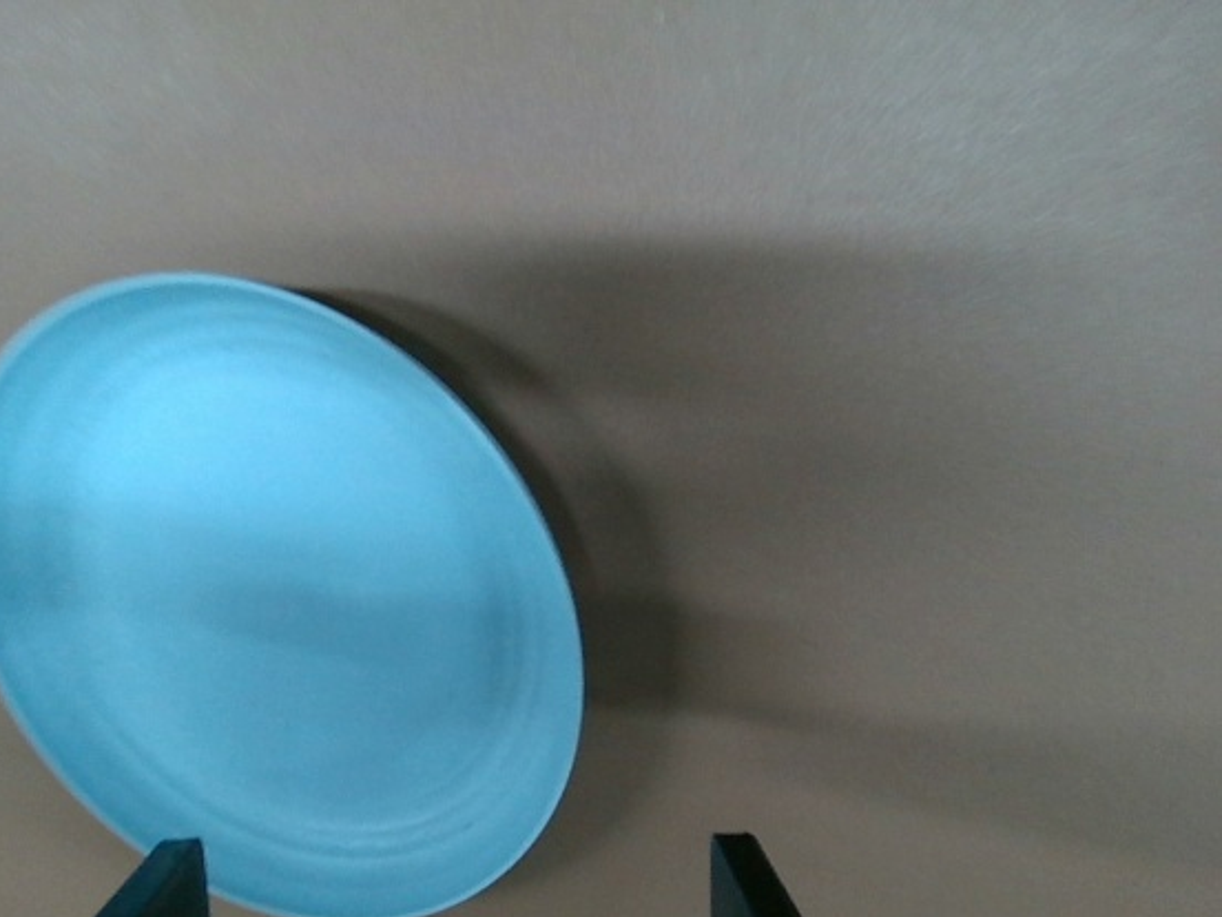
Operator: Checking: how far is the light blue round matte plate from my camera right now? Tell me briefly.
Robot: 26.2 centimeters or so.
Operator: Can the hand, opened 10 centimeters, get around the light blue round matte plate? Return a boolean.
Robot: false
